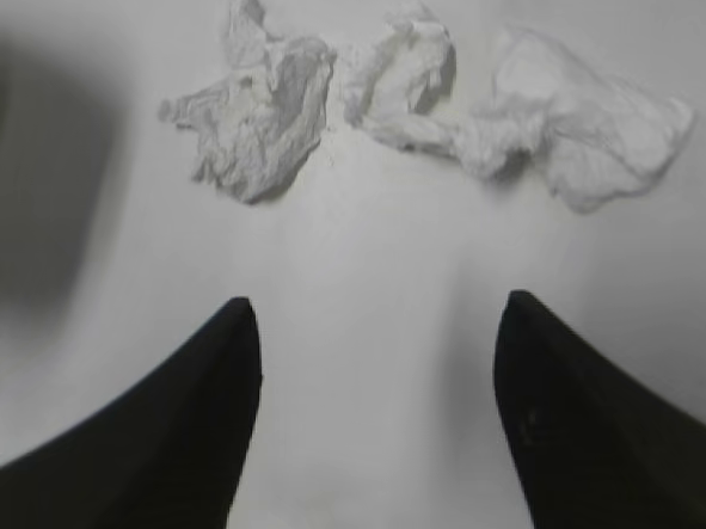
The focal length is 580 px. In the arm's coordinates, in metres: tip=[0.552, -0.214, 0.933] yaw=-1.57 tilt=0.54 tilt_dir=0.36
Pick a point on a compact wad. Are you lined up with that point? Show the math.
Compact wad: pixel (257, 117)
Spot straight below the gripper: (437, 303)
Offset right in the image ≈ -0.078 m
Offset up in the image ≈ 0.082 m
Image right, in the arm's axes = (cos(yaw), sin(yaw)) = (cos(-1.57), sin(-1.57)) = (0.001, -1.000)
Image up, in the arm's axes = (-sin(yaw), cos(yaw)) = (1.000, 0.001)
Move = offset right × image right + offset up × image up = -0.078 × (0.001, -1.000) + 0.082 × (1.000, 0.001) = (0.082, 0.078) m
Target = tip + move = (0.552, -0.214) + (0.082, 0.078) = (0.634, -0.136) m
Distance to move = √(0.082² + 0.078²) = 0.113 m
Lined up (within 0.02 m)? 0.113 ≥ 0.02, so no
